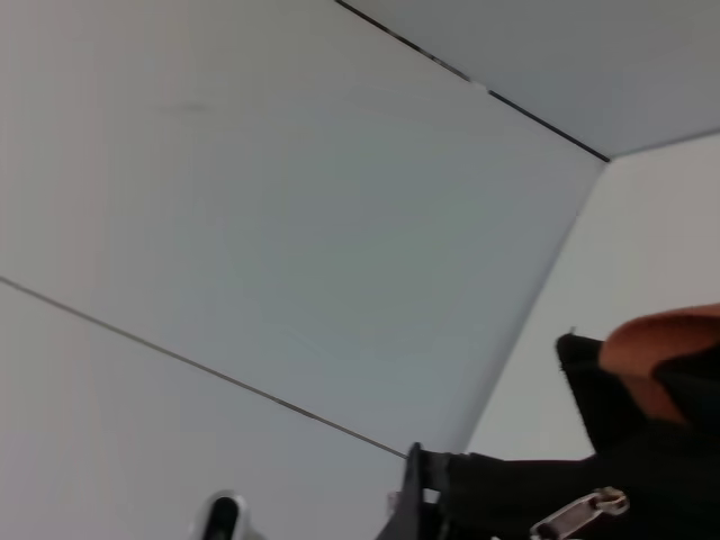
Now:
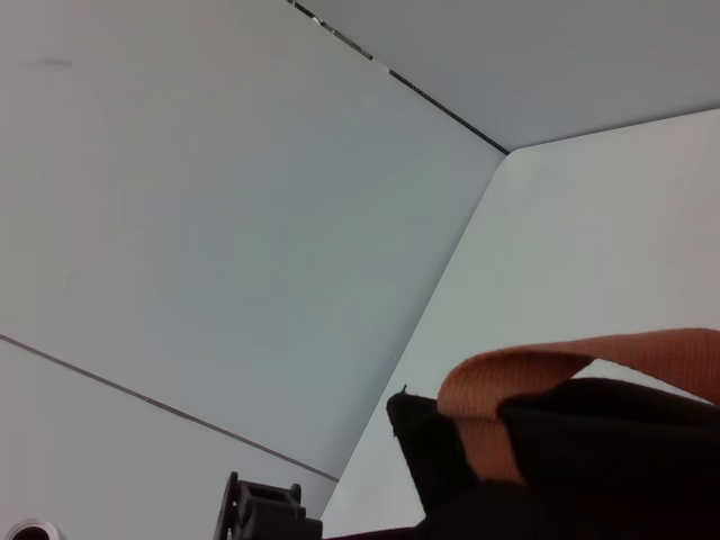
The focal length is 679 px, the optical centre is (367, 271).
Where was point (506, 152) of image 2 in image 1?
[607, 160]
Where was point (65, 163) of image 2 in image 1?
[204, 193]
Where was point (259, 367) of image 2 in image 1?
[374, 371]
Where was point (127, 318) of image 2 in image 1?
[258, 328]
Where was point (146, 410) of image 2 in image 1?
[277, 409]
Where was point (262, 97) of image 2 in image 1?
[371, 123]
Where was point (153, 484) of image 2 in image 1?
[284, 476]
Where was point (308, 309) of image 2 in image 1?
[418, 317]
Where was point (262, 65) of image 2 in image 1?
[370, 95]
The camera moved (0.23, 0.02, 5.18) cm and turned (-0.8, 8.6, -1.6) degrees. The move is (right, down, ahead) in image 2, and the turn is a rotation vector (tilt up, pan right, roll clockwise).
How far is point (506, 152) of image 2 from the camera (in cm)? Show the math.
Same point in image 1: (607, 160)
Lens distortion: small
Corrected for the turn = (607, 160) rotated by (0.8, -8.6, 1.6) degrees = (501, 160)
Shift in y = 160 - 152 = 8 px, too small to triangulate
Depth by eye ≈ 75.1 cm
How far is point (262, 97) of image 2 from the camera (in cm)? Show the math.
Same point in image 1: (371, 123)
Lens distortion: small
Corrected for the turn = (371, 123) rotated by (0.8, -8.6, 1.6) degrees = (273, 110)
Shift in y = 110 - 97 = 13 px
Pixels from centre = 110 - 271 = -161 px
Depth = (focal length × move down - pixels from centre × move ahead) / shift = (679 × 0.02 - (-161) × 5.18) / 13 = (13.58 - (-833.98)) / 13 = 847.56 / 13 = 65.2 cm
